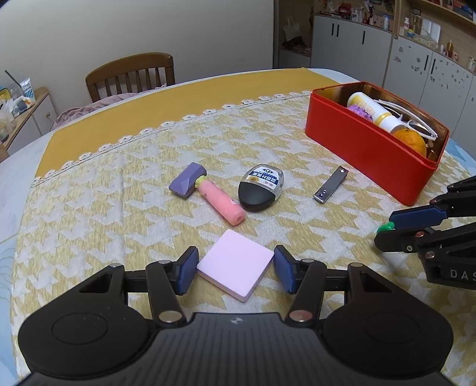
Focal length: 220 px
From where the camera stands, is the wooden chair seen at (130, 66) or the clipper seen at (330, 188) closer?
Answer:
clipper
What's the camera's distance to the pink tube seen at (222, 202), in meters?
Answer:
0.192
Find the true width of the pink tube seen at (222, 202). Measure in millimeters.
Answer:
17
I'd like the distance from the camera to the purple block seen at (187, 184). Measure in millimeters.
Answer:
211
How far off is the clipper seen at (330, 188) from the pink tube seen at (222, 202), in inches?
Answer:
4.3
